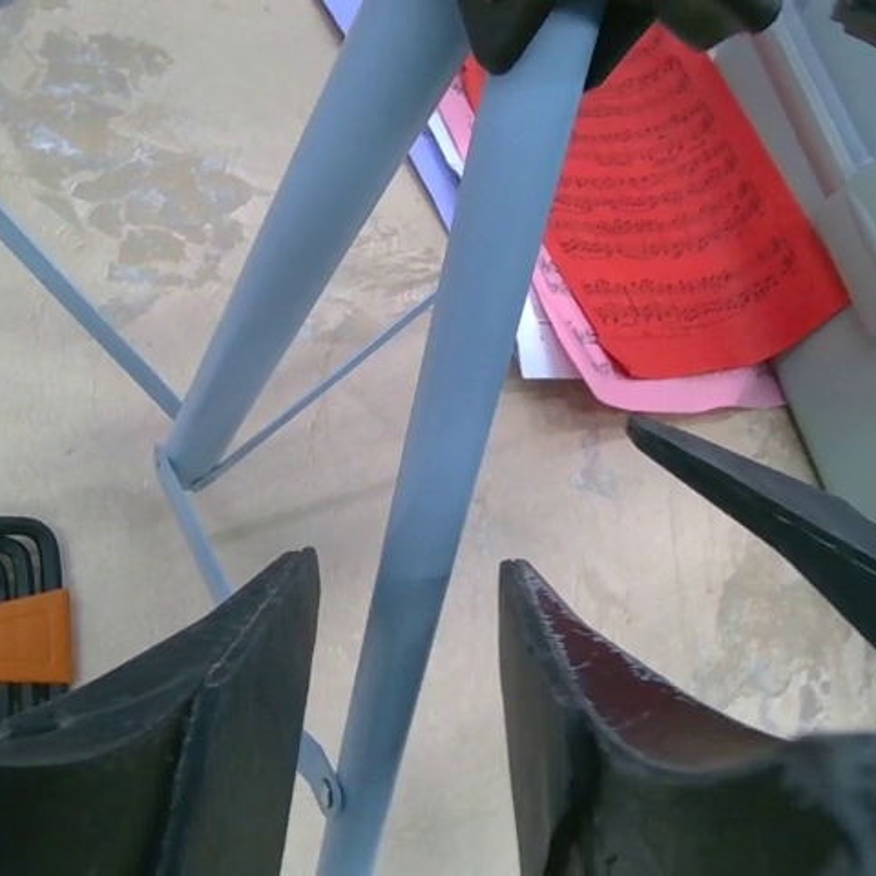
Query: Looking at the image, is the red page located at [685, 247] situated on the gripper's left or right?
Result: right
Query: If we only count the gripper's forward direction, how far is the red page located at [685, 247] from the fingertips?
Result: 372 millimeters
